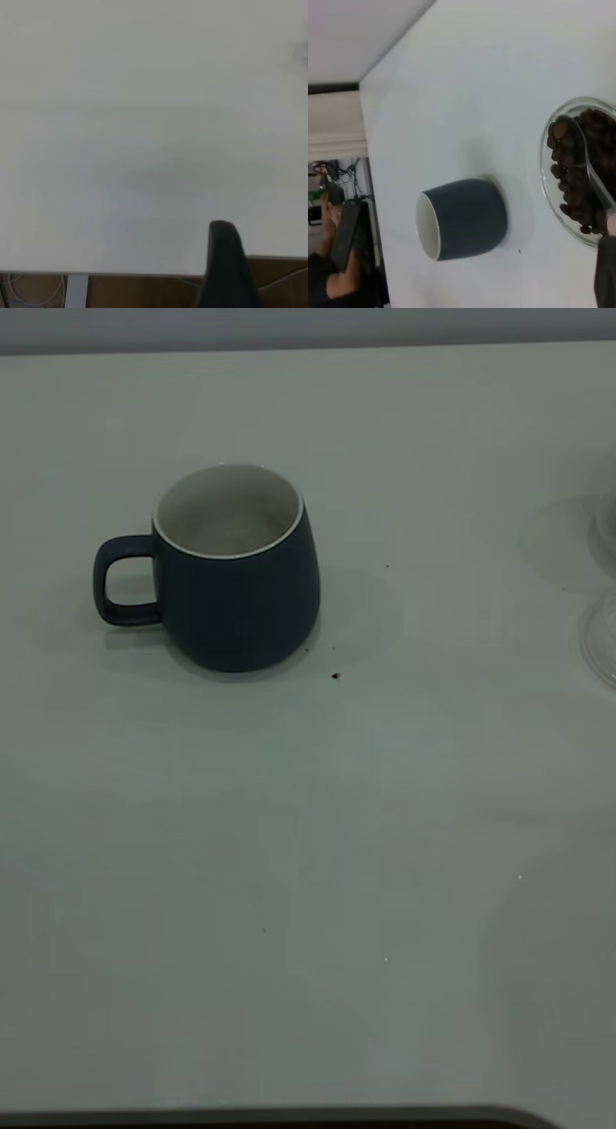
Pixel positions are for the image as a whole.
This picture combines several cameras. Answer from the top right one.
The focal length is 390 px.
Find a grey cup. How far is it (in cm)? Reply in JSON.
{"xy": [463, 219], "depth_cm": 42.8}
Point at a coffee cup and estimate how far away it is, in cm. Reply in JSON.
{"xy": [605, 170], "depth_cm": 22.9}
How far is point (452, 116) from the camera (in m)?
0.547
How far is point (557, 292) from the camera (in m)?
0.397
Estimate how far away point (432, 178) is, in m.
0.647
